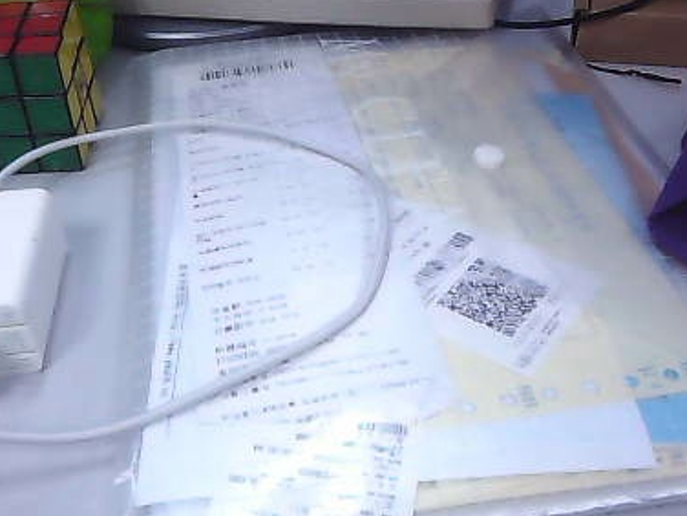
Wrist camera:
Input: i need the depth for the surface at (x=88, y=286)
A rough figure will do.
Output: 315 millimetres
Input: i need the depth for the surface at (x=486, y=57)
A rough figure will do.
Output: 422 millimetres
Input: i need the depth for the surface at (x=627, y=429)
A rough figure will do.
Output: 247 millimetres
